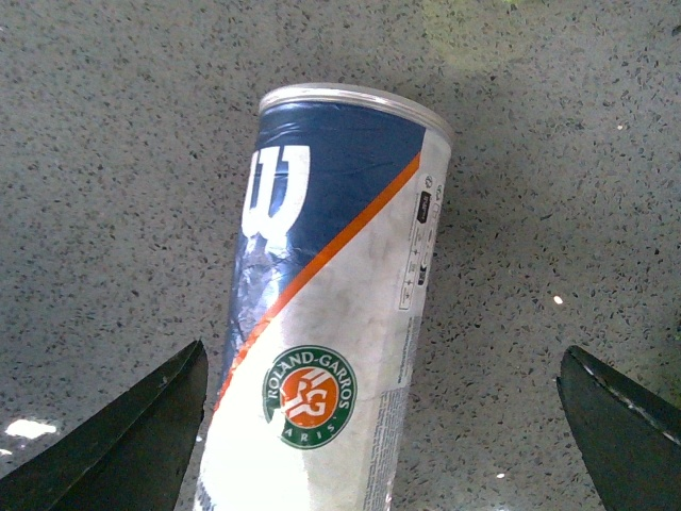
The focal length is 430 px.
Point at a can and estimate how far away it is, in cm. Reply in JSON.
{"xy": [351, 160], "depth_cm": 12.4}
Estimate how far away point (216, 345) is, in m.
0.20
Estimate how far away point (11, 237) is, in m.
0.21
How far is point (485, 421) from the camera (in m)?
0.19
